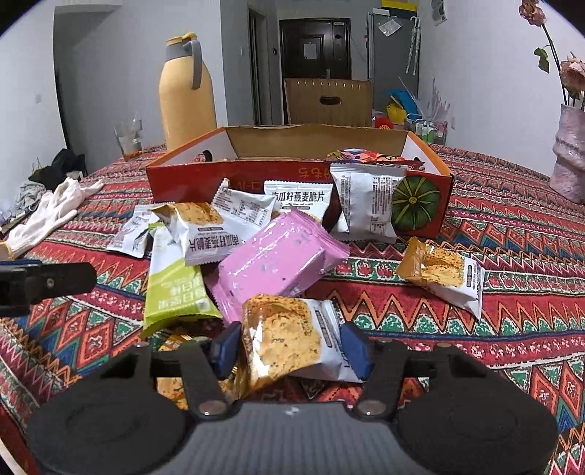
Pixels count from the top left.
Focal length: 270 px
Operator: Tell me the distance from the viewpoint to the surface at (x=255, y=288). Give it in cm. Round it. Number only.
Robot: 17
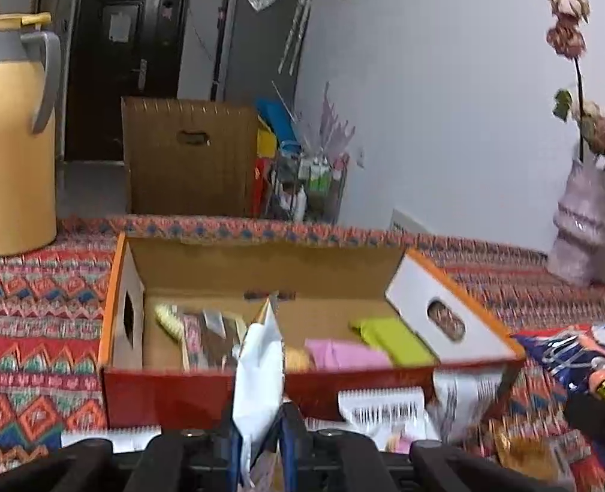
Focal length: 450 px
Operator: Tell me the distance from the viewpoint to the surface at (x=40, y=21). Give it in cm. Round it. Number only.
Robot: 43
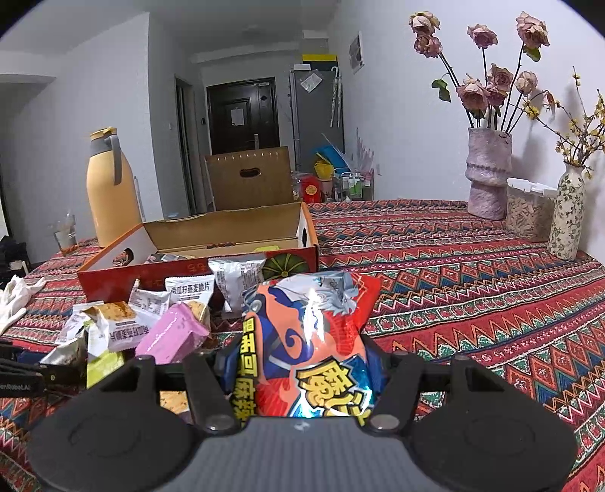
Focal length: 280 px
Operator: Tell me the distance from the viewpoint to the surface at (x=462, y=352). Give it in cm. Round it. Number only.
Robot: 23
